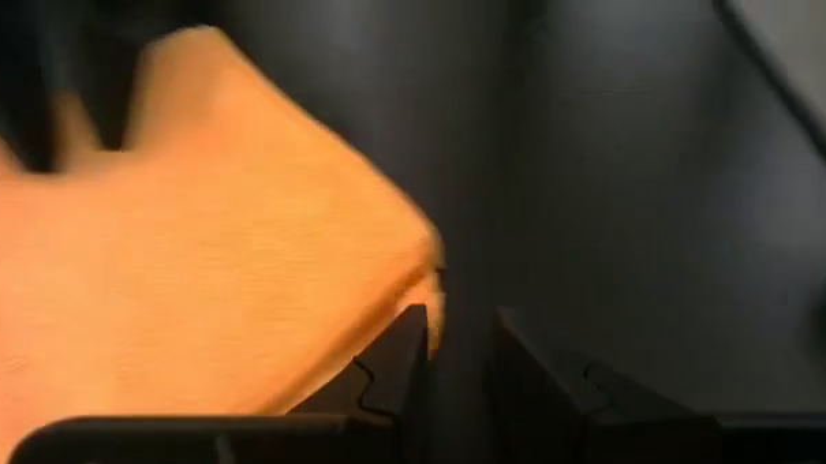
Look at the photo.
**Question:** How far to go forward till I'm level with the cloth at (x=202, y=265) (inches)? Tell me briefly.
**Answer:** 1.0in in the pointing direction.

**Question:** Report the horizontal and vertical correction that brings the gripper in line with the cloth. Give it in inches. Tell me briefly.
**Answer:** It needs 3.0in to the left and 0.2in up.

